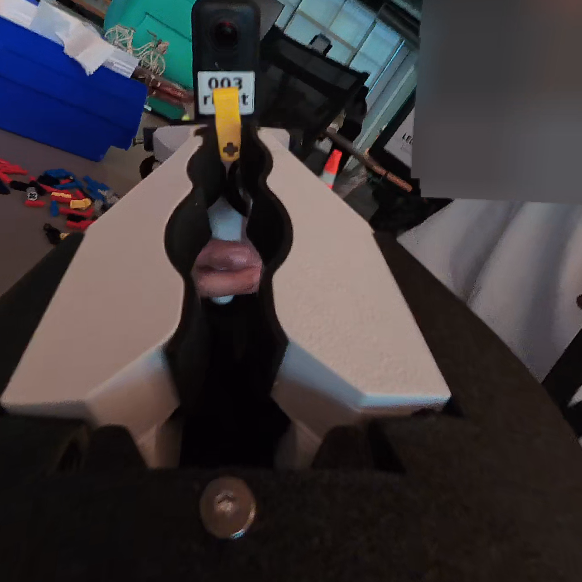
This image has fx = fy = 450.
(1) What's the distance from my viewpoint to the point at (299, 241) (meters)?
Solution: Maybe 0.095 m.
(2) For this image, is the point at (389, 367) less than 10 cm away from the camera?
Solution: yes
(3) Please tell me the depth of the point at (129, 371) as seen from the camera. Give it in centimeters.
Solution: 6.9 cm or so.
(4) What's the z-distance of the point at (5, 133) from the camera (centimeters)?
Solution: Roughly 37.8 cm from the viewpoint.
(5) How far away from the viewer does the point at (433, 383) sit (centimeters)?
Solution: Approximately 7.5 cm.
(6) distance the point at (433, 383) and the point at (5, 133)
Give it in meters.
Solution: Straight line: 0.451 m.
